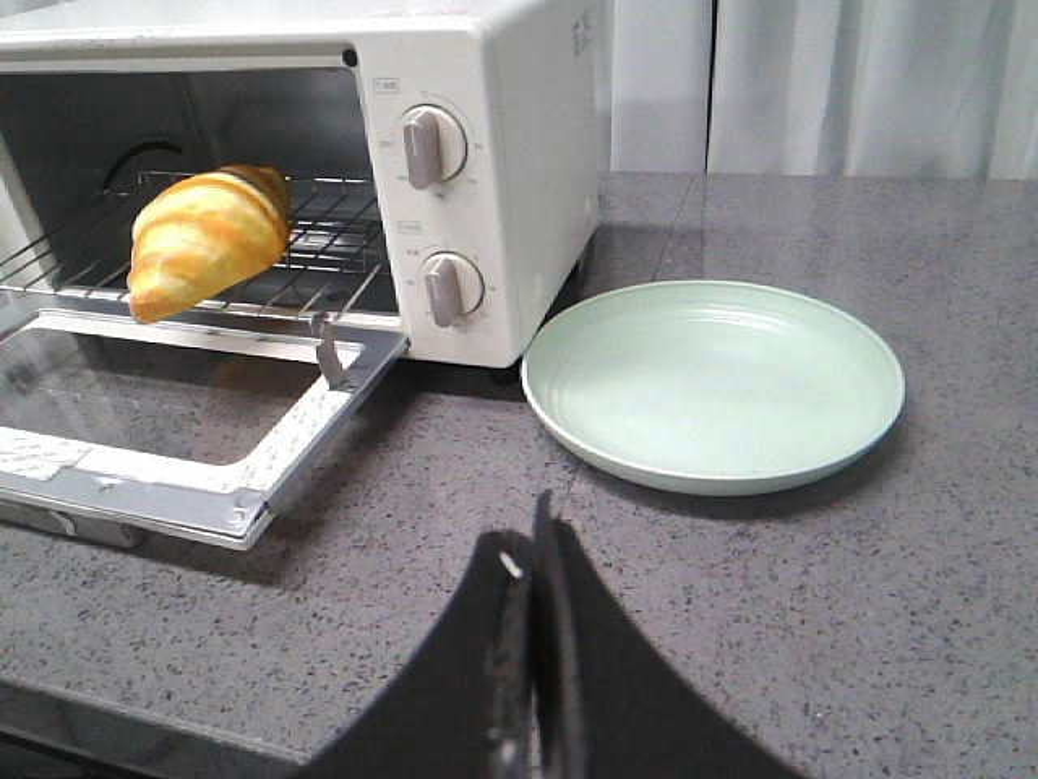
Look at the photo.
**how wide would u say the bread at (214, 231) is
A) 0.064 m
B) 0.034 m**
A)

